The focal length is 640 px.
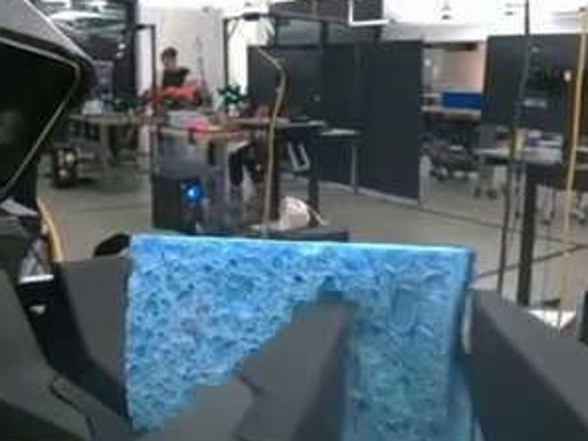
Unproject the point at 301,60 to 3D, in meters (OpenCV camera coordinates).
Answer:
(0.074, -1.279, 5.099)

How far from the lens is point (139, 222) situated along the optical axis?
17.207 ft

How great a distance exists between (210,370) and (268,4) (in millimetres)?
5763

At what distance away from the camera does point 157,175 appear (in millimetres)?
5171

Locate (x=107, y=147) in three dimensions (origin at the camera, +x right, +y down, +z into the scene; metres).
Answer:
(-1.757, -0.702, 6.274)

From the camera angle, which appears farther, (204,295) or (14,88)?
(14,88)

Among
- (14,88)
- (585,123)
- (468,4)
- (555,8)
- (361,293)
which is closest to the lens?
(361,293)

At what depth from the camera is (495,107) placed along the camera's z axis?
2.84m

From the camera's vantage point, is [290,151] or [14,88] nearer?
[14,88]

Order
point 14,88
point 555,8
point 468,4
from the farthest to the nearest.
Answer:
point 468,4 → point 555,8 → point 14,88

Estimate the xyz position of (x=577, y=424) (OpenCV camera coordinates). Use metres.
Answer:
(0.029, 0.021, 0.064)

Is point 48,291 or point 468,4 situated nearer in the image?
point 48,291

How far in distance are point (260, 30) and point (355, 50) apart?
830mm

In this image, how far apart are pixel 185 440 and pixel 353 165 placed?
5737mm

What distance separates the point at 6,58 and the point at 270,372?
0.353 feet

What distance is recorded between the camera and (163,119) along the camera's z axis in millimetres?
5491

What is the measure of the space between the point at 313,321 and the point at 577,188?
2565 mm

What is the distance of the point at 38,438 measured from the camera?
0.12 metres

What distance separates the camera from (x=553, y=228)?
3813 millimetres

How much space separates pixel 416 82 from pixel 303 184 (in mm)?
1326

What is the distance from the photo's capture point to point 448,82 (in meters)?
5.62

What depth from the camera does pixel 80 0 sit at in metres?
5.71

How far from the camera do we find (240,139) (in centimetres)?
493.9
